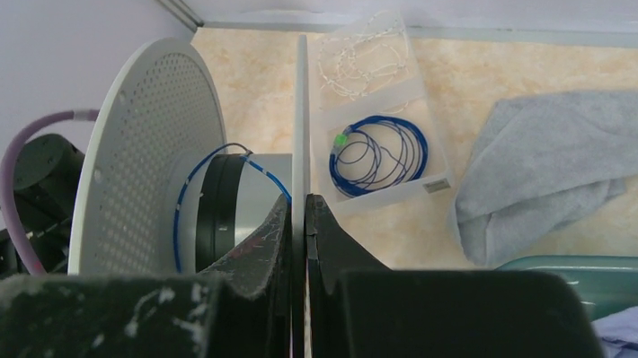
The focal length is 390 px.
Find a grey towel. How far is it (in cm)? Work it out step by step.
Pixel: (562, 144)
Edge pixels: (535, 96), (597, 209)
Span in pixels = √((597 − 535)² + (209 − 96)²) = 129 px
Real span ≈ 14.7 cm
Distance from the camera = focal length × real span ÷ span in pixels = 390 × 14.7 ÷ 129 = 44.4 cm
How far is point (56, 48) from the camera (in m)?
0.74
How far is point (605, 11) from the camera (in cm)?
47.9
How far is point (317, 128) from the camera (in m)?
0.63
